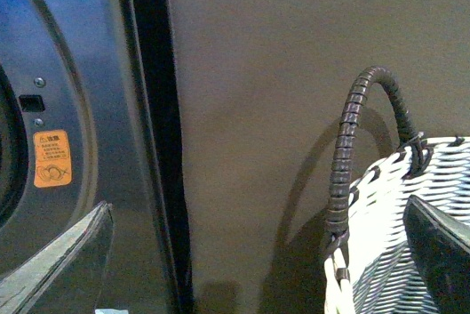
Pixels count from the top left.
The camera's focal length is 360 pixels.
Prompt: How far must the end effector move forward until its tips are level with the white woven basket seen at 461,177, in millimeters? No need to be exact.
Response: 191 mm

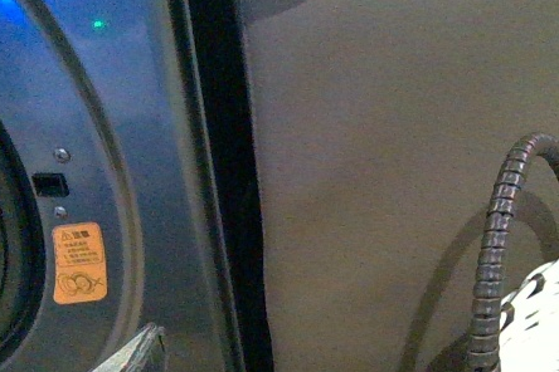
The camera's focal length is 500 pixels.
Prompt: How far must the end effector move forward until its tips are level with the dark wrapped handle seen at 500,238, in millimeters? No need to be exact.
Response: 97 mm

